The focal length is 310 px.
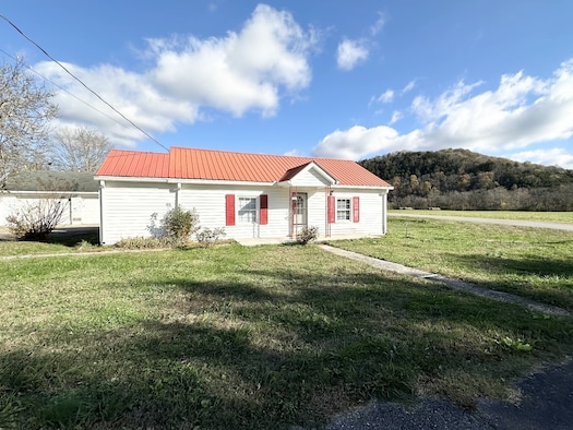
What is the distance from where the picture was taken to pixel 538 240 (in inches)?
527

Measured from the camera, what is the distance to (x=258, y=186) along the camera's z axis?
45.2ft

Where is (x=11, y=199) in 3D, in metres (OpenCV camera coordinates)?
(-18.69, -1.07, 22.02)

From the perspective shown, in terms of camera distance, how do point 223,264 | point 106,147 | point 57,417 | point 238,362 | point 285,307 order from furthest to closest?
1. point 106,147
2. point 223,264
3. point 285,307
4. point 238,362
5. point 57,417

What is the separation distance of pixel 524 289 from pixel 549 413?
171 inches

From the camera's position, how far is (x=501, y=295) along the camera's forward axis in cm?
569

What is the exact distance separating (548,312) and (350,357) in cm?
371

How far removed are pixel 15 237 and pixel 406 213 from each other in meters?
34.4

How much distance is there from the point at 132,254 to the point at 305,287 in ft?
21.8

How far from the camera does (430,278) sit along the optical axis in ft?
22.7

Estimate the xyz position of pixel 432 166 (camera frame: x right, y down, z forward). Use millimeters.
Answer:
(31234, -10286, 65073)

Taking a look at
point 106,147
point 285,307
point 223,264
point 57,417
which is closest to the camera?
point 57,417

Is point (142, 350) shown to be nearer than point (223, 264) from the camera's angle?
Yes

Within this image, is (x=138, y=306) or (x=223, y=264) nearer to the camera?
(x=138, y=306)

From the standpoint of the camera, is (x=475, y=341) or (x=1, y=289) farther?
(x=1, y=289)

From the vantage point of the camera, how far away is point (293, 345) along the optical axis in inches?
143

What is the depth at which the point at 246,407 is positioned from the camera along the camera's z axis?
251 centimetres

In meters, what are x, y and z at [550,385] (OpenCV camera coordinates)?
(2.46, 1.59, 2.80)

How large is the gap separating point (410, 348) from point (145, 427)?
2.71m

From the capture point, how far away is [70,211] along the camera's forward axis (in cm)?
2345

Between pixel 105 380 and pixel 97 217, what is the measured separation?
25076mm

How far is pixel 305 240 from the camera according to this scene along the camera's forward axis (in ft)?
41.1

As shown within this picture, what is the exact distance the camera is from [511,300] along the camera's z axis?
5.35 meters
